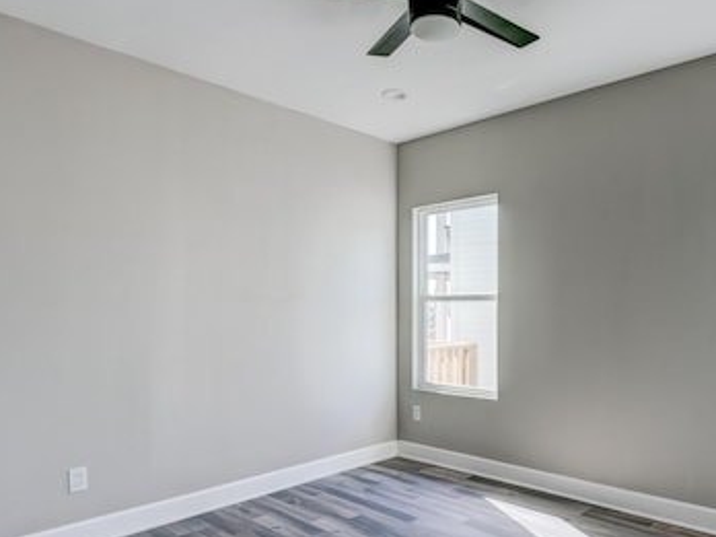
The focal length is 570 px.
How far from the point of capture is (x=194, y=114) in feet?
13.0

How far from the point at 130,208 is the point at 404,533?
2.50 m

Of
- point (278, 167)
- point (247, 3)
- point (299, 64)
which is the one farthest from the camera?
point (278, 167)

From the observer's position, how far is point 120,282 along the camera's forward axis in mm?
3609

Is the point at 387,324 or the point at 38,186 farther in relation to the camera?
the point at 387,324

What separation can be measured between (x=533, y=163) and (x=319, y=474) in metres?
2.84

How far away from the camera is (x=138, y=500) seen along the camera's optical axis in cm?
357

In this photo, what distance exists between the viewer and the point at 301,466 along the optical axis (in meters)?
4.31

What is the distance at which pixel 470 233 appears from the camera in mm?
4603

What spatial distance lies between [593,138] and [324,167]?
2066 mm

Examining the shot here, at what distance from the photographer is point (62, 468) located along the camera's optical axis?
3.34 metres

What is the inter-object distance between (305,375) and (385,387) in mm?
868

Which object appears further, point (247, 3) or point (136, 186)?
point (136, 186)

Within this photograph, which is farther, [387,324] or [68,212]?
[387,324]

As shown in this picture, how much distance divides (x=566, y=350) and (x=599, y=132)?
1498 millimetres

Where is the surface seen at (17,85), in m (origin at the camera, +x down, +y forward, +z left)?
(-0.93, 3.34, 1.71)

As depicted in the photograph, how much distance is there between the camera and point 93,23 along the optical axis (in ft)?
10.9

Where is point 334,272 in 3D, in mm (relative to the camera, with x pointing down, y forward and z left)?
(43, 4662, 154)

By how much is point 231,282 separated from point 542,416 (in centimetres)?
237

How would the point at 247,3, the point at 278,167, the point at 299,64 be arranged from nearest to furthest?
the point at 247,3 < the point at 299,64 < the point at 278,167

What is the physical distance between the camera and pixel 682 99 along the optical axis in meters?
3.22

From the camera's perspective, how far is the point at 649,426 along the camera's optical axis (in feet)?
10.6

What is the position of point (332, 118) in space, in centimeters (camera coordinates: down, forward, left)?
(-116, 459, 16)
